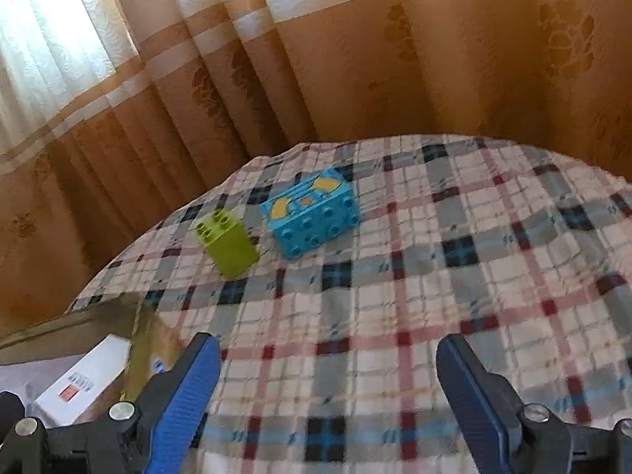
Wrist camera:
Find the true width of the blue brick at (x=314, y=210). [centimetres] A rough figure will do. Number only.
6
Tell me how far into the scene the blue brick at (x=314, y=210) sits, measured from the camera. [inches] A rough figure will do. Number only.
10
